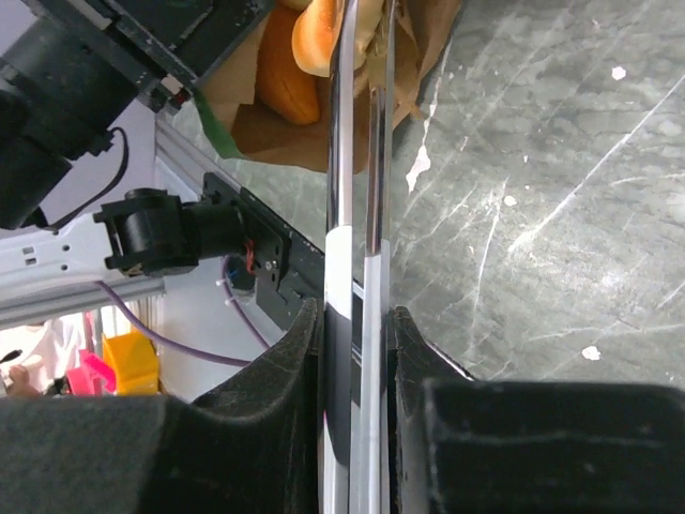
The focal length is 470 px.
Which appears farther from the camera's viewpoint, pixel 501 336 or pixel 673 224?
pixel 501 336

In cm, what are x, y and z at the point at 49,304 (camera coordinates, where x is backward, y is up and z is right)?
(-69.8, -6.8, -41.6)

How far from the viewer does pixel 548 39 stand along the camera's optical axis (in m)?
0.257

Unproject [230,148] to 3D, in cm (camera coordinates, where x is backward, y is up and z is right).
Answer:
(-30.5, 7.0, -7.1)

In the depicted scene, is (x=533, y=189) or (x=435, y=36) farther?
(x=435, y=36)

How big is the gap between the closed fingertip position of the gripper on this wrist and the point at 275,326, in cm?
42.8

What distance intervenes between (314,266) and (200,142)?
286 mm

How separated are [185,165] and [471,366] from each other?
531 mm

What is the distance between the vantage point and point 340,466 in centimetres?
11.4

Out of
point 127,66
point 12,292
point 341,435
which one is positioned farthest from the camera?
point 12,292

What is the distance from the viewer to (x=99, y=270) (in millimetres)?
470

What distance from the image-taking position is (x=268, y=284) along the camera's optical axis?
55.3 cm

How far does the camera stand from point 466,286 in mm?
334

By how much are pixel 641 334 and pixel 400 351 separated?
0.214 meters

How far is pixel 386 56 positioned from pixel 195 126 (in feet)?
1.782

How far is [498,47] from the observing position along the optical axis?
283 mm

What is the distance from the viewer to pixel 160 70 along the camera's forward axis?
0.253m

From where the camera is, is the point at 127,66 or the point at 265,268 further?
the point at 265,268

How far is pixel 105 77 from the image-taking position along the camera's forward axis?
0.256m

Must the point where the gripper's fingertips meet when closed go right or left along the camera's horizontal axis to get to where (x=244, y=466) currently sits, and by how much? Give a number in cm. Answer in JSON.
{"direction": "left", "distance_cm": 1.9}

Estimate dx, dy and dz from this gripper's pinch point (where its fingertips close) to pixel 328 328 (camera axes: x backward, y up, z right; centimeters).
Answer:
(2.3, -0.1, -1.1)

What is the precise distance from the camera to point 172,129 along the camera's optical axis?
0.717m

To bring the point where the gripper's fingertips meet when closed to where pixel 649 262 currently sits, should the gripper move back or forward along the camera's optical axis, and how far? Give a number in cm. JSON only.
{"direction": "forward", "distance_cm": 8.5}

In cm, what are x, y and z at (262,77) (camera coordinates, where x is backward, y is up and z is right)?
(-33.4, 12.7, -5.6)

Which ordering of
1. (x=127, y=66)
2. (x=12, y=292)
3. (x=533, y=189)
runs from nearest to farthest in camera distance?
(x=127, y=66), (x=533, y=189), (x=12, y=292)

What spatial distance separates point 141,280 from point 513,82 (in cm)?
74.6
